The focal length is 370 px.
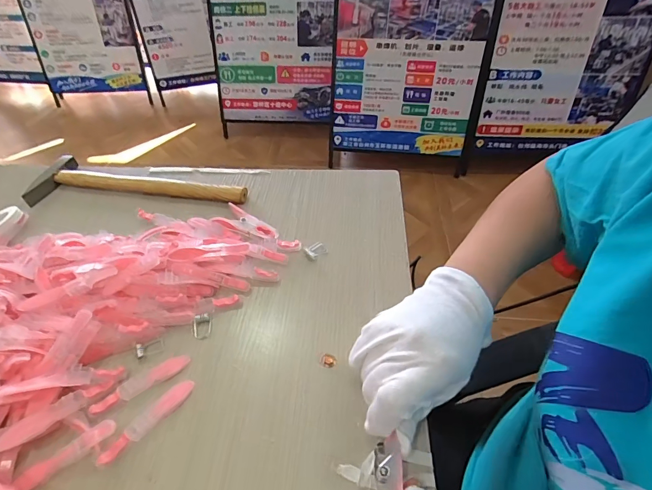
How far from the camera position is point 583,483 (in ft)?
0.670

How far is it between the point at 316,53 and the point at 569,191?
4.733ft

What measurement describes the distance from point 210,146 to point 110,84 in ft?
2.226

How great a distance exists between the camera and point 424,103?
4.756 ft

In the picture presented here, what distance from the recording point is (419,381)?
23.0 centimetres

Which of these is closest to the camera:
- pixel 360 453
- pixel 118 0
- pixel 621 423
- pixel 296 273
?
pixel 621 423

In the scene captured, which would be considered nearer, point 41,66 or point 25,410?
point 25,410

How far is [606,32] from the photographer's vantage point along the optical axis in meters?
1.381

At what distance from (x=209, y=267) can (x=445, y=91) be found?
1357mm

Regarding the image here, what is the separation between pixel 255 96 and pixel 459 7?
85.9 centimetres

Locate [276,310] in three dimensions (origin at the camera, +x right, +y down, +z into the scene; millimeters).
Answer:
(-46, 60, 335)

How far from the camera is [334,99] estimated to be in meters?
1.462

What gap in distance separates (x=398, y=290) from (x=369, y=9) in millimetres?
1284

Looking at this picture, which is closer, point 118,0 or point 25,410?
point 25,410

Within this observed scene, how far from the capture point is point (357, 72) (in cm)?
140.5

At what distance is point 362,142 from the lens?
1.537m

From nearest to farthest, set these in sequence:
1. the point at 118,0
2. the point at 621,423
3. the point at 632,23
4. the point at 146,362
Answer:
the point at 621,423 < the point at 146,362 < the point at 632,23 < the point at 118,0

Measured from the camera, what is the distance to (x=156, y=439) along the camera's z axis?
264 millimetres

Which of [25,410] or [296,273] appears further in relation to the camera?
[296,273]

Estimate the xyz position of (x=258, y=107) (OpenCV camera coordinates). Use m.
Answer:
(-0.305, -0.616, 1.669)

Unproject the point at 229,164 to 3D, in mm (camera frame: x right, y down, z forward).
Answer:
(-477, -395, 1813)

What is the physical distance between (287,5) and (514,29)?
851 millimetres

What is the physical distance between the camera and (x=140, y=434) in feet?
0.861
